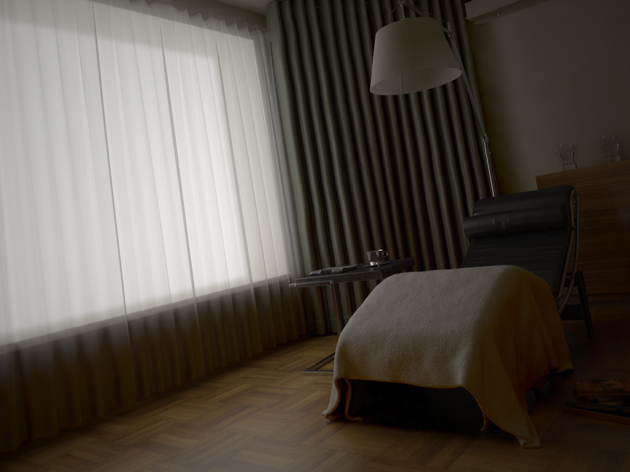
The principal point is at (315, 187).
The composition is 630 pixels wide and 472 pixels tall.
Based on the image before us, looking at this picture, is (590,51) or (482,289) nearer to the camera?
(482,289)

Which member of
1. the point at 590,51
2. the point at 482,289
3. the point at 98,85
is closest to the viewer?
the point at 482,289

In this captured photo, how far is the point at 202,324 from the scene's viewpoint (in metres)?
3.22

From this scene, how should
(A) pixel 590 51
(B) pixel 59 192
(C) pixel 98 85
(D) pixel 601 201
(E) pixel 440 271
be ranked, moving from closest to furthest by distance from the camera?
1. (E) pixel 440 271
2. (B) pixel 59 192
3. (C) pixel 98 85
4. (D) pixel 601 201
5. (A) pixel 590 51

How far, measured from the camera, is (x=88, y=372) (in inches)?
104

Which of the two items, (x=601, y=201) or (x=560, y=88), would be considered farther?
(x=560, y=88)

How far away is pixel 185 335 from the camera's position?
10.1ft

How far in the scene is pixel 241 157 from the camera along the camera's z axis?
3.69m

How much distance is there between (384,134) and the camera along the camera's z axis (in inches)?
159

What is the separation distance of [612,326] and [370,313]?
5.32ft

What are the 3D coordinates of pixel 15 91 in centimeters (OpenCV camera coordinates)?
(-143, -46, 258)

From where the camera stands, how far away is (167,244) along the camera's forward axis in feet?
10.2

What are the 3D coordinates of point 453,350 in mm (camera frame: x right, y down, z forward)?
(471, 555, 1844)

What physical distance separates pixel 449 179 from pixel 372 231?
72cm

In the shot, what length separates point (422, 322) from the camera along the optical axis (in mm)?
1997

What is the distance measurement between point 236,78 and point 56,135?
139 cm

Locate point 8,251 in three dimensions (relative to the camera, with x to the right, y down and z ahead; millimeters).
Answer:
(-1399, 295, 2478)

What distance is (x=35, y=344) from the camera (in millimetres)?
2462

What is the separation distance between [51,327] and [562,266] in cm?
249

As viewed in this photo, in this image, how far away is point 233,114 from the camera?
369cm

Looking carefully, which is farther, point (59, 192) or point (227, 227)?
point (227, 227)

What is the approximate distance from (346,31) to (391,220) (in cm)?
148

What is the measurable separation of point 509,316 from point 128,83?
2339mm
